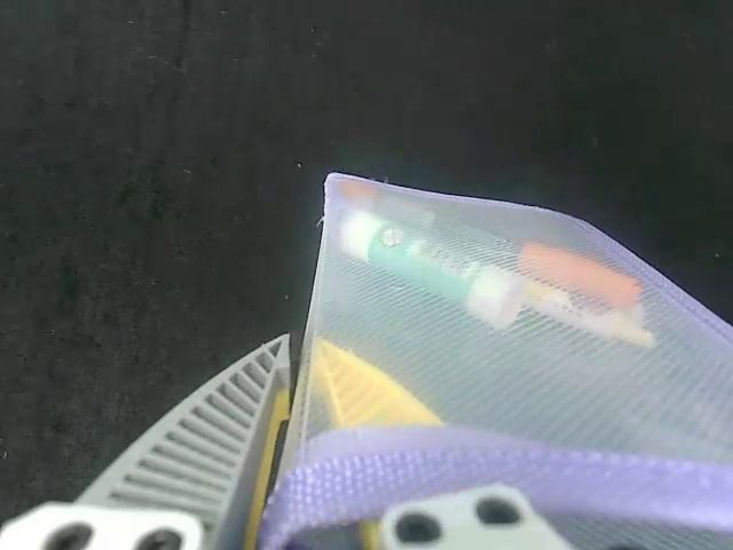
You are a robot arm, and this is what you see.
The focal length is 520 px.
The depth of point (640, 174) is 274 millimeters.
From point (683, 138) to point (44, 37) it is 323 millimeters.
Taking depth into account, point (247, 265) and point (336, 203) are 55 millimeters apart.
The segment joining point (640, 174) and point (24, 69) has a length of 311 millimeters.
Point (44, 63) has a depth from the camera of 247 millimeters.
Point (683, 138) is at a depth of 274 millimeters.
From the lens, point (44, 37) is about 246 millimeters away.
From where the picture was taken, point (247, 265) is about 261 millimeters away.
